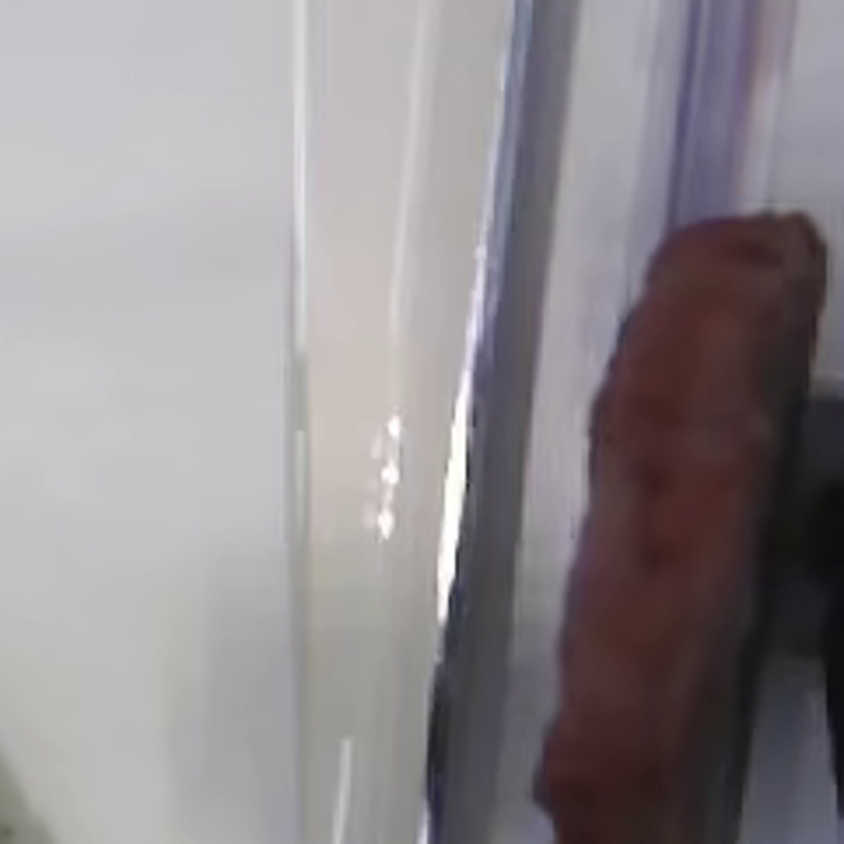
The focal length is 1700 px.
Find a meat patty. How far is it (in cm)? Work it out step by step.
Position in the image: (709, 376)
Edges: (567, 628), (743, 658)
Size in the image = sqrt((743 - 567)**2 + (658 - 628)**2) = 179 px
Physical size ~ 1.5 cm
Depth = focal length * physical size / size in the image = 1700 * 1.5 / 179 = 14.2 cm
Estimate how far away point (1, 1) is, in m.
0.230
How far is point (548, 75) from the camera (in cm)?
22.2
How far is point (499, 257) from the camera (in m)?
0.226
